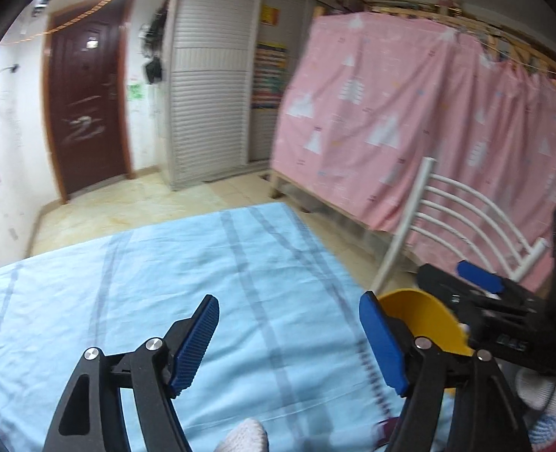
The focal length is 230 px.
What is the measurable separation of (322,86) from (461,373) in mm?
1570

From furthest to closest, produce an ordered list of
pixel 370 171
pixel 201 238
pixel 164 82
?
pixel 164 82 > pixel 370 171 > pixel 201 238

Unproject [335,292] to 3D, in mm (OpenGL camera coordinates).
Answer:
(60, -69, -232)

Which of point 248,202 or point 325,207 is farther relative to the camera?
point 248,202

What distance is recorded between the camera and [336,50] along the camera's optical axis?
3.791ft

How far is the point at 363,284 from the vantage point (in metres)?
1.22

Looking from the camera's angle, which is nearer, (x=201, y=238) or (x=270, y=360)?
(x=270, y=360)

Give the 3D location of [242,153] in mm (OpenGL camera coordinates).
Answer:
(-339, 699, -2151)

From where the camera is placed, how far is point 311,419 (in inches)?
4.90

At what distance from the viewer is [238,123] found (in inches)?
76.30

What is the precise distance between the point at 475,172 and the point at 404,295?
0.95m

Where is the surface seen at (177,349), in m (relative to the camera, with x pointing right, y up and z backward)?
(-0.036, -0.043, -0.069)

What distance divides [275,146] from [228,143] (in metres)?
0.56

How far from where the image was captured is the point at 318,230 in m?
1.59

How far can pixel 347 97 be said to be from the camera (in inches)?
47.03

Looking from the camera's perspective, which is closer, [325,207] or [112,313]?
[112,313]

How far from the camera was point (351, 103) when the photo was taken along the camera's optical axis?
1.19m

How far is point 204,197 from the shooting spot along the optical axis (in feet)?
6.03

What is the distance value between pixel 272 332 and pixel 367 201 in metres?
1.17

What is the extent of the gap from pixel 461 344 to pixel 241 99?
7.003 ft

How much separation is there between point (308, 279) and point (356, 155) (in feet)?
3.88

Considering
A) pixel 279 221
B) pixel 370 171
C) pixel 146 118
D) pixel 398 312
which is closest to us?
pixel 279 221

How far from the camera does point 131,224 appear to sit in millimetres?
1472
